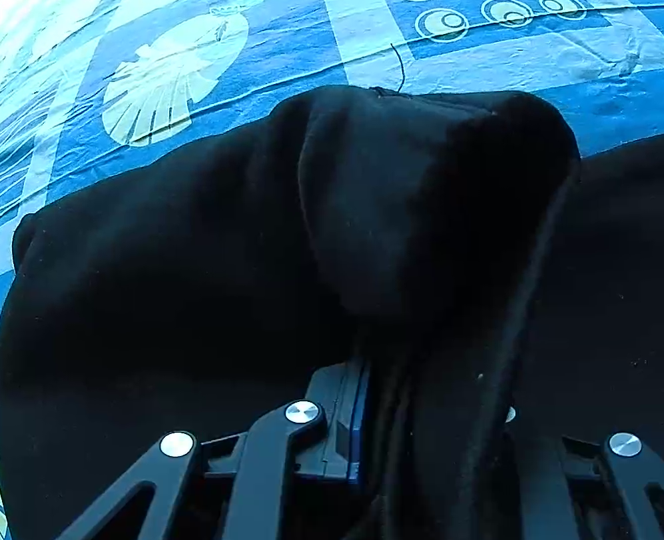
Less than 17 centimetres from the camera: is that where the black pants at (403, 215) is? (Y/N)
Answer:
Y
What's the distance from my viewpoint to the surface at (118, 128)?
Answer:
23.9 centimetres
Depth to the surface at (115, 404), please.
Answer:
15.1 centimetres
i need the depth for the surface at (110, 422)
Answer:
14.9 centimetres
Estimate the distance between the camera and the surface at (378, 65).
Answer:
20.8 centimetres
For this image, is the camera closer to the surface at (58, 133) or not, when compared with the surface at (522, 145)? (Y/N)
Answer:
N
